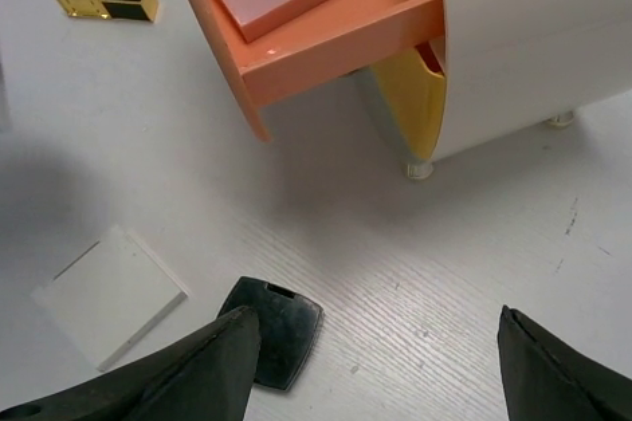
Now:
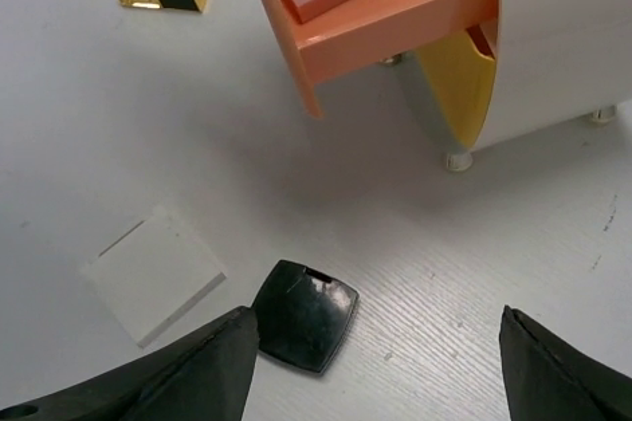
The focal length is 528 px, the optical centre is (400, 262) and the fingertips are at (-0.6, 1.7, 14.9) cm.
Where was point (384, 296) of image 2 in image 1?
[349, 309]
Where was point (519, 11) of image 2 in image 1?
[466, 28]
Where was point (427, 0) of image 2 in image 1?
[374, 20]
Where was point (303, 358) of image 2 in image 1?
[268, 375]
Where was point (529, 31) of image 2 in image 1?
[478, 46]
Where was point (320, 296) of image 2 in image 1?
[283, 312]
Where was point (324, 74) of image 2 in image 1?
[270, 97]
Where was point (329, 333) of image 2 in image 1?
[294, 349]
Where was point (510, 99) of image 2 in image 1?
[465, 111]
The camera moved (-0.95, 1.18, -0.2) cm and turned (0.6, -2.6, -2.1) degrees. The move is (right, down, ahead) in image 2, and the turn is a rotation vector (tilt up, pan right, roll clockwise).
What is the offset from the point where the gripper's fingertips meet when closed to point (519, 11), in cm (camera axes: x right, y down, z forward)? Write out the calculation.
Match in image 1: (466, 28)
Lens distortion: small
Corrected for the turn = (466, 28) rotated by (-0.6, 2.6, 2.1) degrees = (499, 36)
Shift in y = 36 − 11 = 25 px
Pixels from centre = 36 − 262 = -226 px
Depth = (focal length × move down − pixels from centre × move ahead) ÷ shift = (528 × 1.18 − (-226) × (-0.2)) ÷ 25 = (623.04 − 45.2) ÷ 25 = 577.84 ÷ 25 = 23.1 cm
Right of the camera ≈ 5.3 cm
Down from the camera ≈ -11.1 cm
From the fingertips = (right, down, depth) − fingertips = (5.3, -11.1, 23.1) − (-0.6, 1.7, 14.9) = (5.9, -12.8, 8.2) cm
Would closing now pinch that exact spot? no
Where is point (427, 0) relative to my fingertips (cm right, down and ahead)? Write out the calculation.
Match in image 1: (374, 20)
Lens distortion: small
Corrected for the turn = (374, 20) rotated by (-0.6, 2.6, 2.1) degrees = (407, 27)
Shift in y = 27 − 0 = 27 px
Pixels from centre = 27 − 262 = -235 px
Depth = (focal length × move down − pixels from centre × move ahead) ÷ shift = (528 × 1.18 − (-235) × (-0.2)) ÷ 27 = (623.04 − 47) ÷ 27 = 576.04 ÷ 27 = 21.3 cm
Right of the camera = (x − centre x) × depth ÷ focal length = (427 − 400) × 21.3 ÷ 528 = 1.1 cm
Down from the camera = (y − centre y) × depth ÷ focal length = (0 − 262) × 21.3 ÷ 528 = -10.6 cm
From the fingertips = (right, down, depth) − fingertips = (1.1, -10.6, 21.3) − (-0.6, 1.7, 14.9) = (1.7, -12.3, 6.4) cm
Would closing now pinch that exact spot? no
